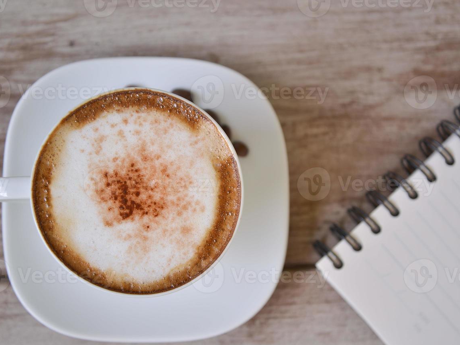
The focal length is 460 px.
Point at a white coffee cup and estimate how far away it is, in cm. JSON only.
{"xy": [25, 193], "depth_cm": 21.3}
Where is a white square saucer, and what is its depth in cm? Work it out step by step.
Position in the image: (198, 298)
Edge pixels: (101, 340), (212, 64)
Size in the image = sqrt((212 - 101)^2 + (340 - 64)^2) = 297 px
Physical size: about 16.5 cm
Depth = focal length * physical size / size in the image = 460 * 16.5 / 297 = 25.6 cm
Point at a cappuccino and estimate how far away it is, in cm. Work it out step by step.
Position in the image: (136, 191)
Edge pixels: (35, 168), (237, 214)
Size in the image = sqrt((237 - 35)^2 + (214 - 168)^2) = 207 px
Physical size: about 10.0 cm
Depth = focal length * physical size / size in the image = 460 * 10.0 / 207 = 22.2 cm
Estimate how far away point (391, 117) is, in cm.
28.6
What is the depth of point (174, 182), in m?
0.222
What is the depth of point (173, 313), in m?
0.258
